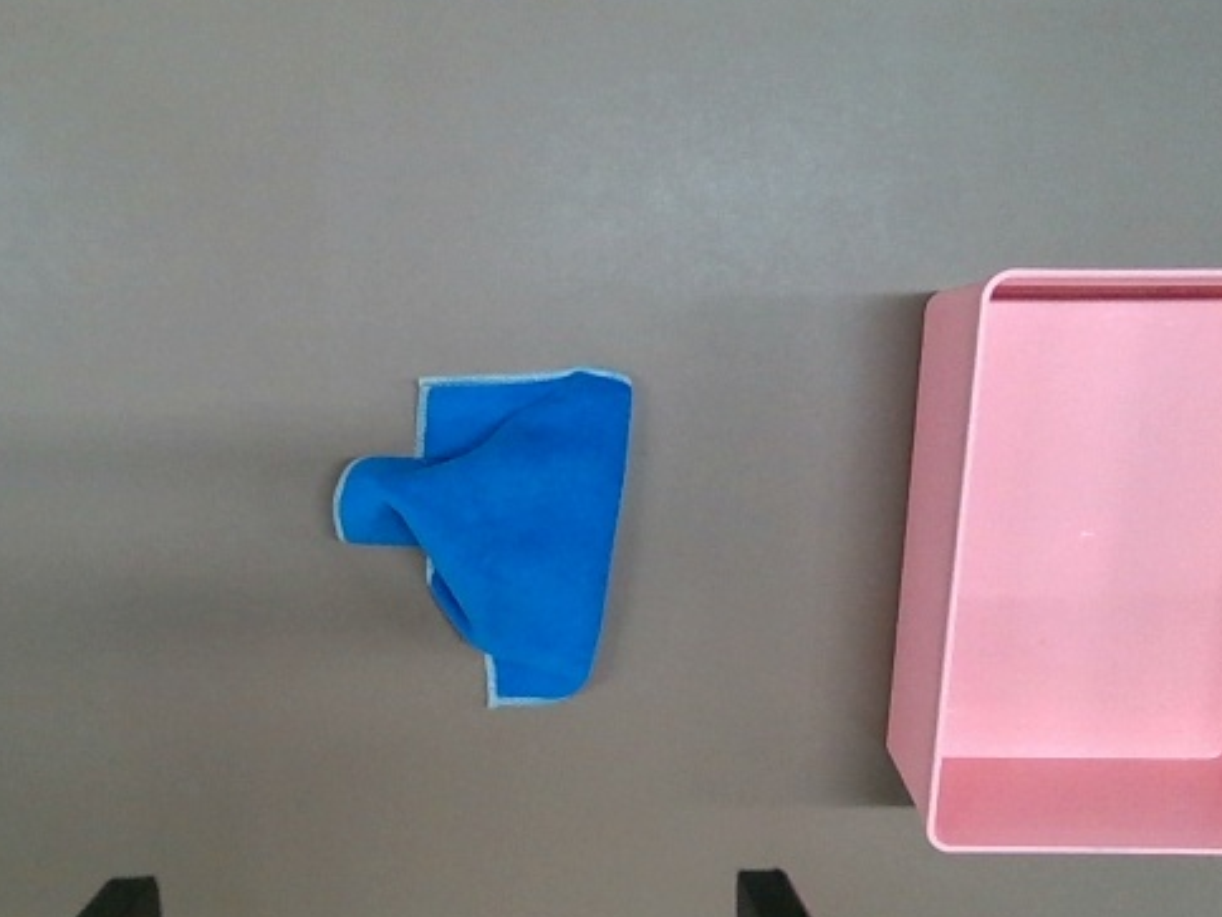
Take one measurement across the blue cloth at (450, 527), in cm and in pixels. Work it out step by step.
True size ~ 16.8 cm
Edges: (335, 515), (611, 545)
Size in pixels = sqrt((611 - 335)**2 + (545 - 515)**2) = 278 px
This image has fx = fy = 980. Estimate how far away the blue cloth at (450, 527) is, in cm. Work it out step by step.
Depth = focal length * true size / size in pixels = 980 * 16.8 / 278 = 59.2 cm
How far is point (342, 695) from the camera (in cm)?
65.8
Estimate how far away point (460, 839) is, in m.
0.680
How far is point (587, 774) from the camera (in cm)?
66.4
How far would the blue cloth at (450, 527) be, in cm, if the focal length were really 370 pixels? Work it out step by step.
Depth = focal length * true size / size in pixels = 370 * 16.8 / 278 = 22.4 cm
